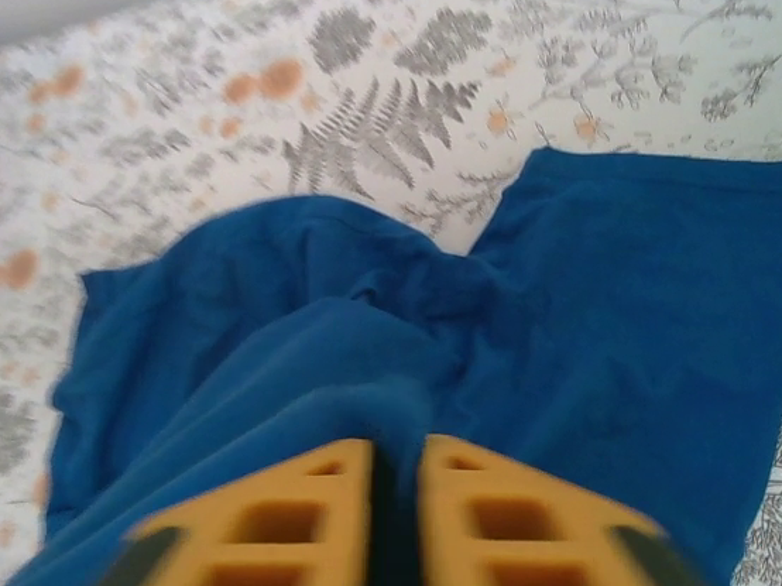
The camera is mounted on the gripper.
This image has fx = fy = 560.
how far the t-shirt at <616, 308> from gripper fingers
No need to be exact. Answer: 239 mm, roughly.
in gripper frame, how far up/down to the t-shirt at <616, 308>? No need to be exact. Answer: Shift 82 mm down.
